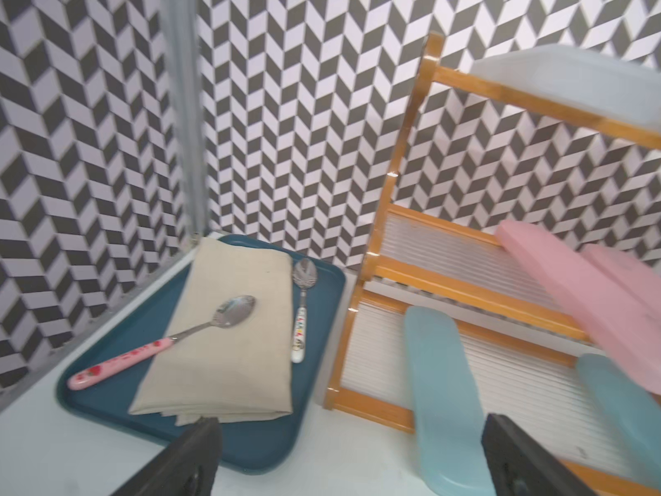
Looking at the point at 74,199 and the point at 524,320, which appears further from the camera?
the point at 74,199

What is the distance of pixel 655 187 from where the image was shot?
39.0cm

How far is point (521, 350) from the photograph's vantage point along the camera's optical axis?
40.9 cm

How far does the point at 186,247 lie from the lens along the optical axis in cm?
51.0

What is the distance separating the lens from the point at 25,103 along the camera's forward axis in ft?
0.892

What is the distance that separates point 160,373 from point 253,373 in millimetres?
95

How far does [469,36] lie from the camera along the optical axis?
13.69 inches

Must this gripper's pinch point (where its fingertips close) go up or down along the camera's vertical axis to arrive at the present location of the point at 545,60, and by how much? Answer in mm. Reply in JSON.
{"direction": "up", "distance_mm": 152}

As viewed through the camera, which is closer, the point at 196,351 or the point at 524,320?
the point at 524,320

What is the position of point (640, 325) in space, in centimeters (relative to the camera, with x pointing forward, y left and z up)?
(22.1, -26.1, -6.0)

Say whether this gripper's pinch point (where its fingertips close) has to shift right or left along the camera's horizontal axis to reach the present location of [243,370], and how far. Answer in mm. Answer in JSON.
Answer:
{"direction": "left", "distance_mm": 97}

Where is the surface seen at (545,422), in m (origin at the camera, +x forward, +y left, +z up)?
(0.328, -0.270, -0.205)

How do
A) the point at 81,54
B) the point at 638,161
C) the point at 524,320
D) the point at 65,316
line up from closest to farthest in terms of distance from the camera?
the point at 524,320 < the point at 81,54 < the point at 65,316 < the point at 638,161

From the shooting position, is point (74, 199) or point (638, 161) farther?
point (638, 161)

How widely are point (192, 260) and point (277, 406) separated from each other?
0.861 feet

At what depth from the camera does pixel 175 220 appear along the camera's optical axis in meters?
0.502

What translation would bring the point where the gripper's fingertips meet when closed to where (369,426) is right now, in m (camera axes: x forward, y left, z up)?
(0.200, -0.039, -0.127)

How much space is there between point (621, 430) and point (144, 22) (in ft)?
2.457

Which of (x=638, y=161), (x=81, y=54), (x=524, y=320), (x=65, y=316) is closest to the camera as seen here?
(x=524, y=320)

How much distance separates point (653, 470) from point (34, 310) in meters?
0.695

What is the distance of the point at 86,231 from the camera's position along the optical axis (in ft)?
1.152

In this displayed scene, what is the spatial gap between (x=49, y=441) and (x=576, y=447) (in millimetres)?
547

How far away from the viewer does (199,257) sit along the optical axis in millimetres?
424

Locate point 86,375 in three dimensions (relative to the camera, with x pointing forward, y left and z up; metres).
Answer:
(0.281, 0.247, -0.122)

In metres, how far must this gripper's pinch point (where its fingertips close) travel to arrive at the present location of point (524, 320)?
0.210

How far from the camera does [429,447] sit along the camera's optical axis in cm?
25.7

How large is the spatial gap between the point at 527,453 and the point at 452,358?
322 millimetres
